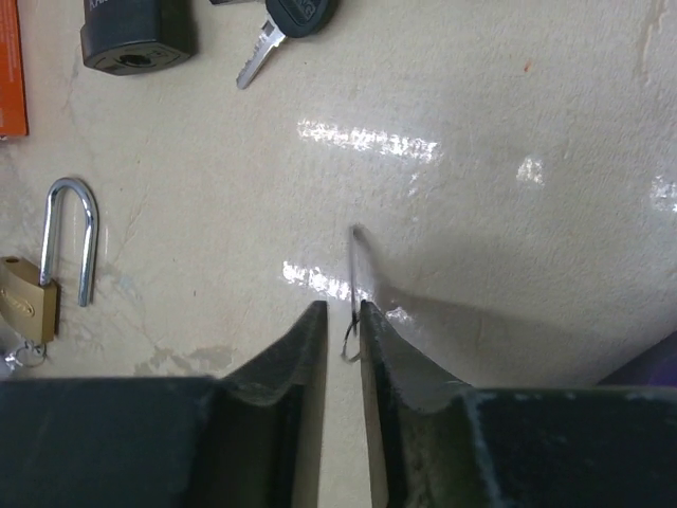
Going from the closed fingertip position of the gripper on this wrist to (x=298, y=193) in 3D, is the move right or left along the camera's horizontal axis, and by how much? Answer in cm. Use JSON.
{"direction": "left", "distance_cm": 2.0}

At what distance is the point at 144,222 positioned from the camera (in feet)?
0.773

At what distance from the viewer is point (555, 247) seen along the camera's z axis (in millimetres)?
138

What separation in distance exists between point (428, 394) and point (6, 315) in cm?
35.4

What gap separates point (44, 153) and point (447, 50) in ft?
0.881

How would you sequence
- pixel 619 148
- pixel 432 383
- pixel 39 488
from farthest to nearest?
pixel 619 148, pixel 432 383, pixel 39 488

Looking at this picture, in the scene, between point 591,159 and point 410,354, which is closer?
point 410,354

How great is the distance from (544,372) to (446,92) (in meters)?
0.105

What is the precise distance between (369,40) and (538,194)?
85mm

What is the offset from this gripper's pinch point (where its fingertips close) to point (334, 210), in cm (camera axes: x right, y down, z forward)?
(-0.4, -3.9, 2.6)

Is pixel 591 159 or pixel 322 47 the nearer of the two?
pixel 591 159

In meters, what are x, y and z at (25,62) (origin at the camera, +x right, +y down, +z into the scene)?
(-0.208, -0.128, 0.267)

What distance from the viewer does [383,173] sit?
163mm

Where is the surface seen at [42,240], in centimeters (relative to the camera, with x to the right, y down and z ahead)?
(-20.9, -1.4, 28.2)

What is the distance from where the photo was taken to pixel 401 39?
0.151 metres

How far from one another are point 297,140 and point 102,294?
18.0 cm

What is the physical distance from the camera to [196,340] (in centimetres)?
23.1

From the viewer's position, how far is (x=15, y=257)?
30.5cm

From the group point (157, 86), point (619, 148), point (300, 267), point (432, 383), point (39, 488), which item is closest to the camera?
point (39, 488)

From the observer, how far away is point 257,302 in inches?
8.07

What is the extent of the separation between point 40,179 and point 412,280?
0.883 feet

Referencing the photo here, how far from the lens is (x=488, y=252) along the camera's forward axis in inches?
5.87

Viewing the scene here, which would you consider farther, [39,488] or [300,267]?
[300,267]

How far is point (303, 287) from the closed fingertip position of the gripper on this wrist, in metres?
0.045

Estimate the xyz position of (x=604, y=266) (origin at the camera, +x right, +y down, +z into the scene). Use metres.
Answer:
(0.083, 0.002, 0.132)

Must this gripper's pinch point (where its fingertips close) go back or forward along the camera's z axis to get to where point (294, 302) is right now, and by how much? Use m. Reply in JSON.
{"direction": "forward", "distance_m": 0.044}

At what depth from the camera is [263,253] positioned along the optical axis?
19.8cm
